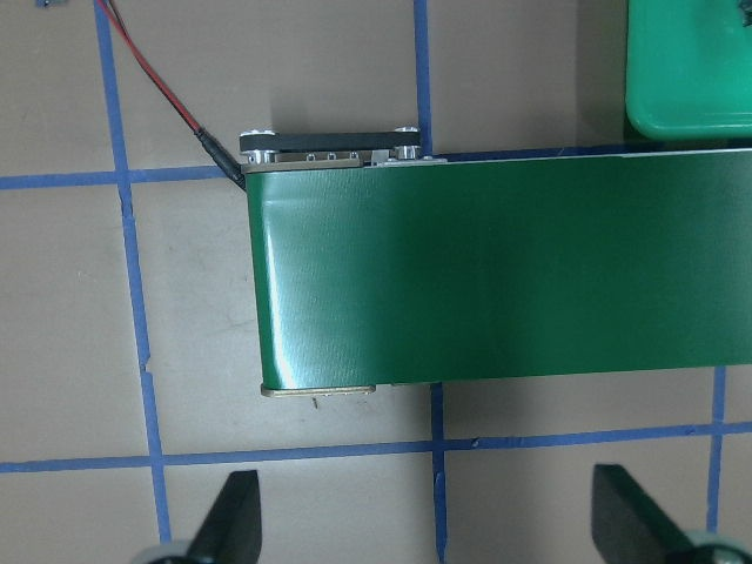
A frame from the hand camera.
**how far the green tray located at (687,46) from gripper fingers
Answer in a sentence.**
Measured at the fingertips, my distance to the green tray located at (687,46) is 41.0 cm.

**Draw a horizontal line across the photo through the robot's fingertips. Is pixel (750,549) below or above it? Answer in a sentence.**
In the photo, pixel (750,549) is below the robot's fingertips.

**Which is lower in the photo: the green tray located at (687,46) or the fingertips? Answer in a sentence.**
In the photo, the fingertips appear lower than the green tray located at (687,46).

